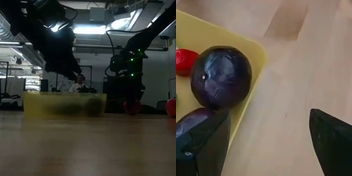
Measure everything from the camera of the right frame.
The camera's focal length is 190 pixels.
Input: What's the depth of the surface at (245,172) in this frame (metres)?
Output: 0.199
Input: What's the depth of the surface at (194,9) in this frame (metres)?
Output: 0.277
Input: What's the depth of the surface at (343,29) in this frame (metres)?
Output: 0.331
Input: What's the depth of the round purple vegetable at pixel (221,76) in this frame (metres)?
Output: 0.176
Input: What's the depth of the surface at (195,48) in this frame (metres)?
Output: 0.243
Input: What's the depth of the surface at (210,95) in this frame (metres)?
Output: 0.177
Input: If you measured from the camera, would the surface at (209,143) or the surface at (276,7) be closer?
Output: surface at (209,143)
